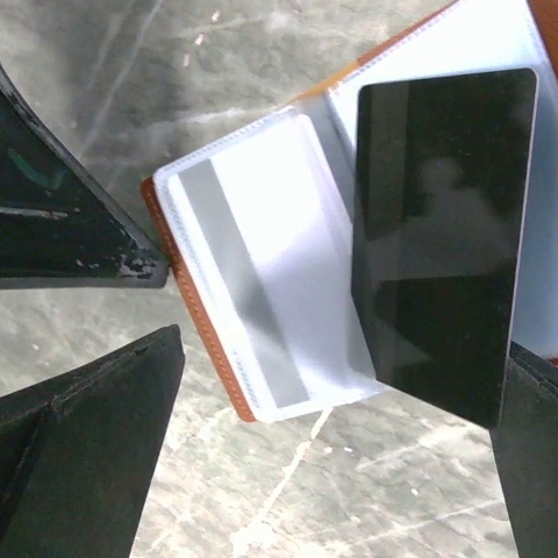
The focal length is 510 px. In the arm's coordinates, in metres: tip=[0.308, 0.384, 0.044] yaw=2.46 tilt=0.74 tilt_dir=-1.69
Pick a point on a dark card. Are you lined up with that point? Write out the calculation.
Dark card: pixel (444, 127)
Where the gripper would land if lowered vertically: (343, 328)
Offset right in the image ≈ 0.032 m
Offset up in the image ≈ 0.059 m
Image right, in the arm's axes = (cos(yaw), sin(yaw)) = (cos(2.46), sin(2.46)) = (-0.777, 0.630)
Image up, in the arm's axes = (-sin(yaw), cos(yaw)) = (-0.630, -0.777)
Move = offset right × image right + offset up × image up = 0.032 × (-0.777, 0.630) + 0.059 × (-0.630, -0.777) = (-0.062, -0.026) m
Goal = tip + move = (0.308, 0.384) + (-0.062, -0.026) = (0.246, 0.358) m
Length of the move = √((-0.062)² + (-0.026)²) = 0.067 m
Lined up (within 0.02 m)? 0.067 ≥ 0.02, so no
